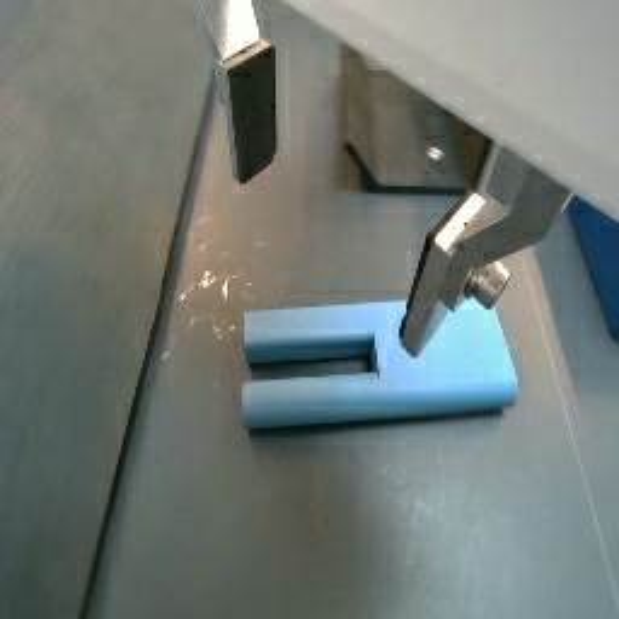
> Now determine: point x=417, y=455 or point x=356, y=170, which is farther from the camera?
point x=356, y=170
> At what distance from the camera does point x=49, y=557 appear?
16.8 cm
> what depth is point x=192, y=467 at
20.7 cm
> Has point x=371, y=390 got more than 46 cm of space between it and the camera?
no
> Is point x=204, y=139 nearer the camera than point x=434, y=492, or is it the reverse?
point x=434, y=492
